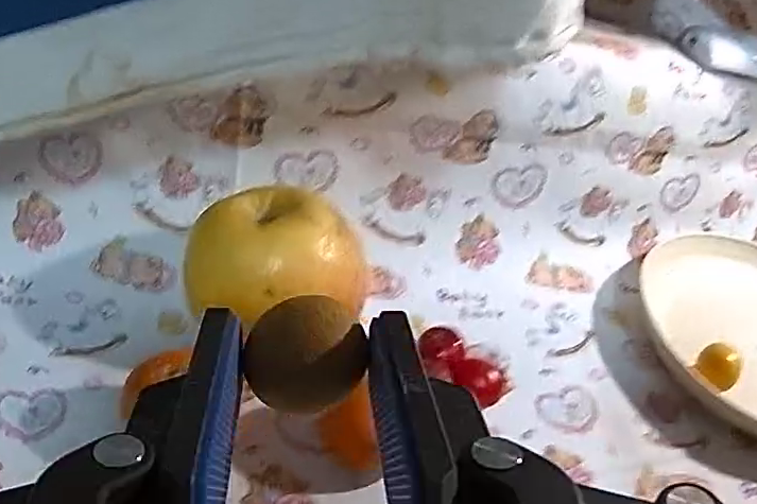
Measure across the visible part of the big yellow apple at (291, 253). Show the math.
Real size ≈ 8.2 cm
Opposite edges: (182, 266), (359, 245)
Size in the image = √((359 − 182)² + (266 − 245)²) = 178 px
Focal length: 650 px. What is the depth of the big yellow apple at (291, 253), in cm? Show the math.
Depth = focal length × real size ÷ size in the image = 650 × 8.2 ÷ 178 = 29.9 cm
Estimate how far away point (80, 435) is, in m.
0.26
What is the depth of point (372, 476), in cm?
25.7
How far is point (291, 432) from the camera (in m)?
0.28
